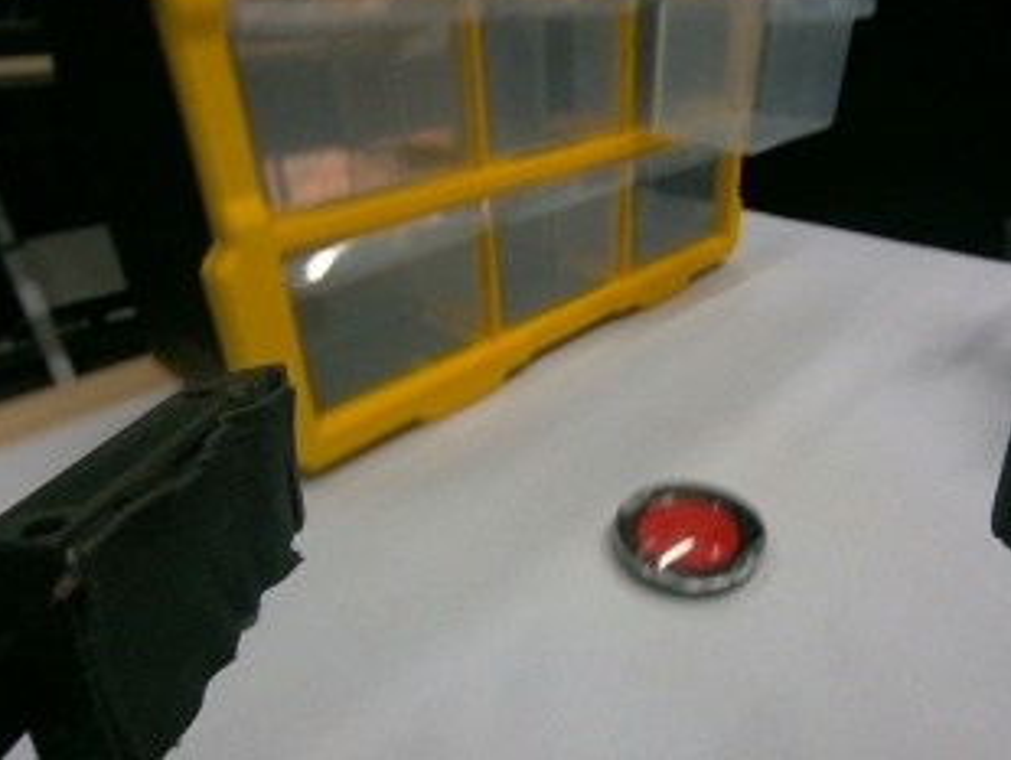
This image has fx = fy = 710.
[request] Can you estimate how wide the round black-rimmed red disc near x=689, y=533 actually is?
[1] 4 cm [2] 3 cm [3] 6 cm
[reply] 3
[request] Where along the depth axis is the round black-rimmed red disc near x=689, y=533, counting from the camera?
[1] 29 cm [2] 52 cm
[reply] 1
